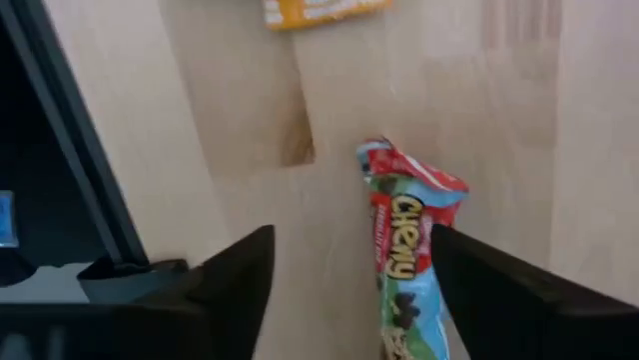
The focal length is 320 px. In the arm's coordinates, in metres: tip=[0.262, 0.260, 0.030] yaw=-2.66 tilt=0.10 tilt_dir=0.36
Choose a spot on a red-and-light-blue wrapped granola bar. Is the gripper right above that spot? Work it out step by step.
Red-and-light-blue wrapped granola bar: at (407, 241)
Going straight down, the gripper lands at: (352, 198)
Gap right in the image ≈ 0.020 m
Gap up in the image ≈ -0.006 m
Image right, in the arm's axes = (cos(yaw), sin(yaw)) = (cos(-2.66), sin(-2.66)) = (-0.886, -0.463)
Image up, in the arm's axes = (-sin(yaw), cos(yaw)) = (0.463, -0.886)
Move = gap right × image right + gap up × image up = 0.020 × (-0.886, -0.463) + (-0.006) × (0.463, -0.886) = (-0.020, -0.004) m
Goal = tip + move = (0.262, 0.260) + (-0.020, -0.004) = (0.242, 0.256) m
Length of the move = √((-0.020)² + (-0.004)²) = 0.02040 m
Lined up (within 0.02 m)? 0.02040 ≥ 0.02, so no
